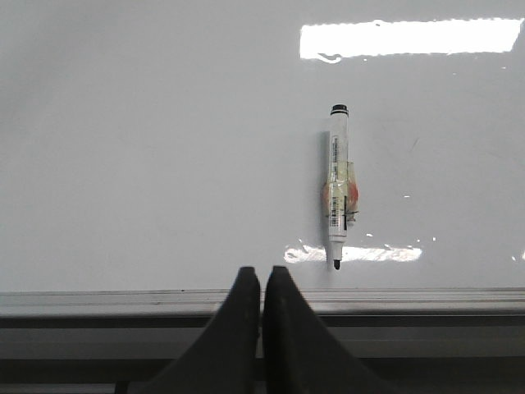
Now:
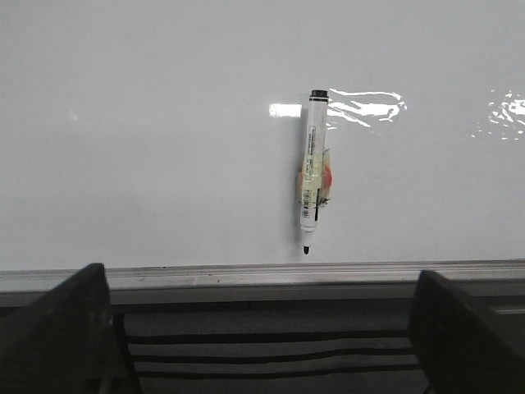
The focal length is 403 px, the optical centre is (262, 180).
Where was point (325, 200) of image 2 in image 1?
[353, 213]
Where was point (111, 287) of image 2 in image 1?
[124, 313]
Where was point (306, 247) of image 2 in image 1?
[336, 261]
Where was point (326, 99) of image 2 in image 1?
[346, 112]
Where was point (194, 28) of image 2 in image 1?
[226, 67]
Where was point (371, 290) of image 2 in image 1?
[414, 329]
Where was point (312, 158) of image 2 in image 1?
[336, 165]
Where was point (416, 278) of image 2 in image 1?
[464, 307]
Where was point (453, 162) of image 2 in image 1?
[479, 181]
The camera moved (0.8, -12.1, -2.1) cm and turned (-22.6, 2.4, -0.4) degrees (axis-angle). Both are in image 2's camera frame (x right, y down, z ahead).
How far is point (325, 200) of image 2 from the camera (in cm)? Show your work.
In image 1: (353, 213)
Lens distortion: small
Without the rotation = (353, 213) rotated by (22.6, -2.4, 0.4) degrees = (339, 51)
Parallax in y = 51 − 200 = -149 px
Pixels from centre = 51 − 180 = -129 px
Depth = (focal length × move down − pixels from centre × move ahead) ÷ parallax = (403 × (-12.1) − (-129) × (-2.1)) ÷ (-149) = (-4876.3 − 270.9) ÷ (-149) = -5147.2 ÷ (-149) = 34.5 cm
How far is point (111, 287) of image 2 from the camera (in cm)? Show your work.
In image 1: (124, 313)
Lens distortion: small
Without the rotation = (124, 313) rotated by (22.6, -2.4, 0.4) degrees = (111, 149)
Parallax in y = 149 − 287 = -138 px
Pixels from centre = 149 − 180 = -31 px
Depth = (focal length × move down − pixels from centre × move ahead) ÷ parallax = (403 × (-12.1) − (-31) × (-2.1)) ÷ (-138) = (-4876.3 − 65.1) ÷ (-138) = -4941.4 ÷ (-138) = 35.8 cm
